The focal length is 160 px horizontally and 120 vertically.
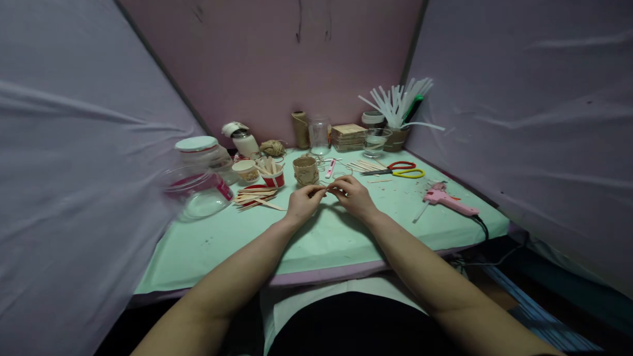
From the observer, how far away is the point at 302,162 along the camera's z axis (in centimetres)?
47.2

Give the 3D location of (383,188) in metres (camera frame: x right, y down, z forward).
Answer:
(0.195, 0.041, 0.480)

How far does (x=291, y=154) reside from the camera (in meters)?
0.689

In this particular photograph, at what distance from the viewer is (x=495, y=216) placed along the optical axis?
37.2 centimetres

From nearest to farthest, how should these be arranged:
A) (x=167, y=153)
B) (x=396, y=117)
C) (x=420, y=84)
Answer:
(x=167, y=153) → (x=420, y=84) → (x=396, y=117)

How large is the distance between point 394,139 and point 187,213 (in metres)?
0.742

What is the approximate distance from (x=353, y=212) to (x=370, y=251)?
10.5 centimetres

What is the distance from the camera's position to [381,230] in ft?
1.026

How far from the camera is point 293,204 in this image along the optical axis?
350 millimetres

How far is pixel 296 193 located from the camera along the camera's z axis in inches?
14.15

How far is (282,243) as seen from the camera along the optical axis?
30.7cm

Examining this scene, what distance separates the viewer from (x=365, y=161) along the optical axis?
603mm

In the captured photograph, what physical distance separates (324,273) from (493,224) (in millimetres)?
390

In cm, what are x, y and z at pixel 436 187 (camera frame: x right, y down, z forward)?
(32.2, 3.3, 44.3)

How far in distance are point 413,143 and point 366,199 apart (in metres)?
0.449

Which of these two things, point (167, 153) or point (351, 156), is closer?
point (167, 153)

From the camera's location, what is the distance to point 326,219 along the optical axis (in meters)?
0.396

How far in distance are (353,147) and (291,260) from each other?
1.851 feet

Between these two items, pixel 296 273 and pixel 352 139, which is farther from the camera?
pixel 352 139

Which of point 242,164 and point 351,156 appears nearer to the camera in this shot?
point 242,164

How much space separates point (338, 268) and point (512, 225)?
1.388 ft

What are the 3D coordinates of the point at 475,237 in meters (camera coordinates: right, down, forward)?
(0.346, 0.172, 0.362)

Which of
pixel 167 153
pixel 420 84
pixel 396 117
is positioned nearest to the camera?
pixel 167 153
